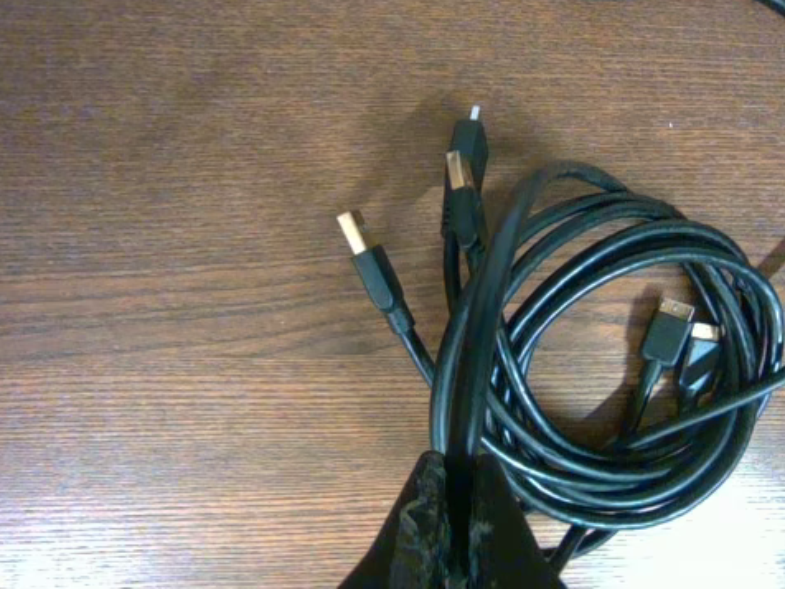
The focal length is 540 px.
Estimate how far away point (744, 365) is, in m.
0.20
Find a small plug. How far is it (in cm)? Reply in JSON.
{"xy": [371, 261], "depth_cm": 18.5}
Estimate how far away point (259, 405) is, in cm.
20.4
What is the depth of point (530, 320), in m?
0.20
